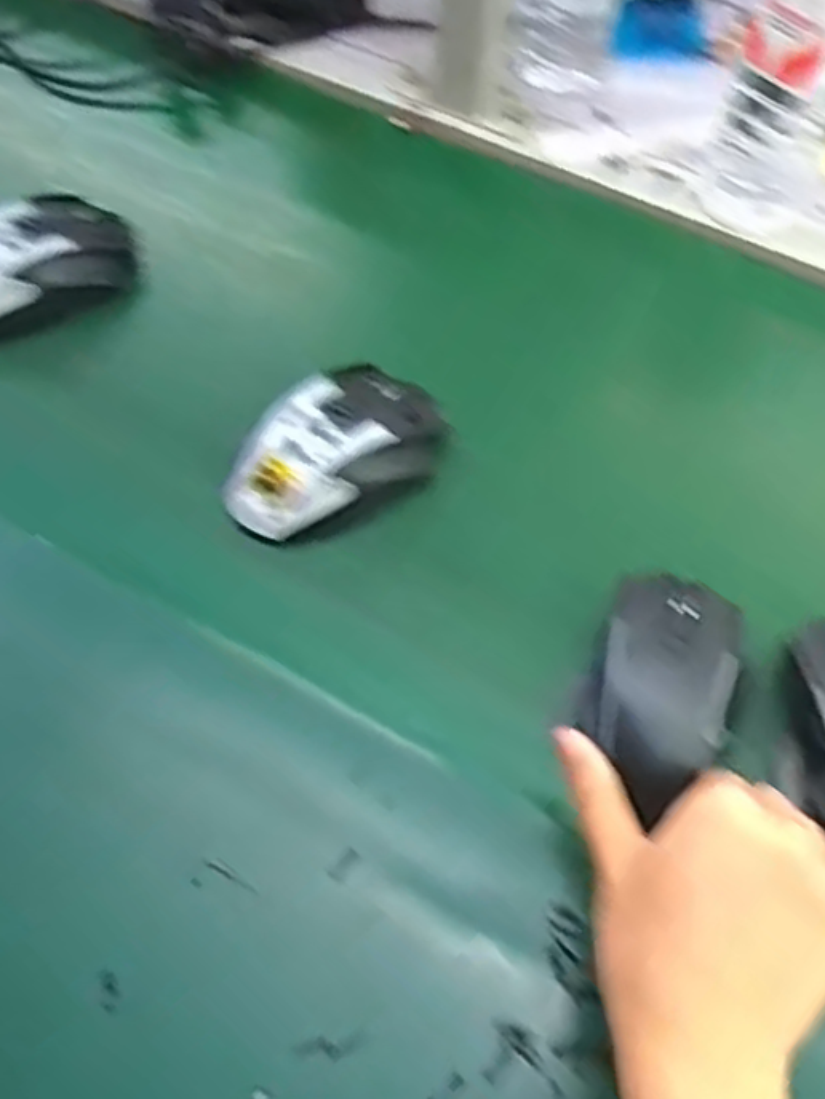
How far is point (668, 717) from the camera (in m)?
0.44
